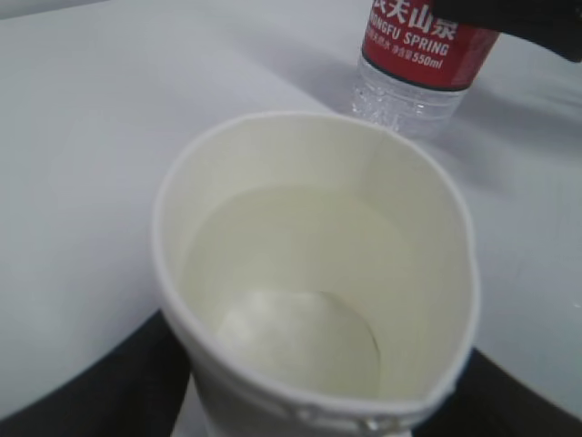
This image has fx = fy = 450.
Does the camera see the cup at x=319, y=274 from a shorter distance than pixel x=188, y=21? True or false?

true

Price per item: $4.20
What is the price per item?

The price per item is $4.20.

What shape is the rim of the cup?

The rim of the cup is round.

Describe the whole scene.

A plain cream-white cup is in the foreground, seen from above at an angle, with dark gripper parts on either side of it. Behind it, a clear plastic bottle with a red label stands on a smooth, pale surface, partly hidden by a dark object at the upper right.

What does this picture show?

A close view of a pale cup between dark gripper fingers, with a red-labelled plastic bottle behind it on a white surface.

